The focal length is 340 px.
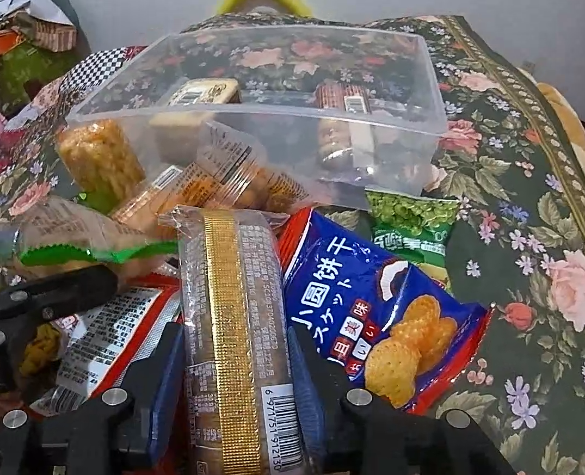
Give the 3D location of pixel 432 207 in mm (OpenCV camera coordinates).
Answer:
(77, -17, 173)

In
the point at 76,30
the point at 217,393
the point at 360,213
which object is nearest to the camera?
the point at 217,393

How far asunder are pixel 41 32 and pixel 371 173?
1.603 m

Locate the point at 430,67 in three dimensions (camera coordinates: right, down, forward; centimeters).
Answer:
(10.0, -11.6, 19.8)

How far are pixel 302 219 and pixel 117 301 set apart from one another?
99 mm

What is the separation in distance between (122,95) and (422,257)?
260 mm

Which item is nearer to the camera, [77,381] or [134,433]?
[134,433]

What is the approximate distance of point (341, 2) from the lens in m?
1.136

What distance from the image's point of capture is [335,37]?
0.259 metres

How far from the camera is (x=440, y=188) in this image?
0.217 meters

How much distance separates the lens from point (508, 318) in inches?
6.08

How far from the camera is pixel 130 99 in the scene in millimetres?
254

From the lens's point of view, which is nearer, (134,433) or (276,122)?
(134,433)

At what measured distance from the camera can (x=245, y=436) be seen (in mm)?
84

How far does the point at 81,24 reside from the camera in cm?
116.8

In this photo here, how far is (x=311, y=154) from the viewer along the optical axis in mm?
186

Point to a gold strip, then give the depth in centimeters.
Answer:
(238, 327), 10.2 centimeters

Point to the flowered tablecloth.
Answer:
[542,240]

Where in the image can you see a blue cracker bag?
[385,306]

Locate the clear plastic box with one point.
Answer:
[379, 110]

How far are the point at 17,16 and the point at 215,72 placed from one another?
1.395 m
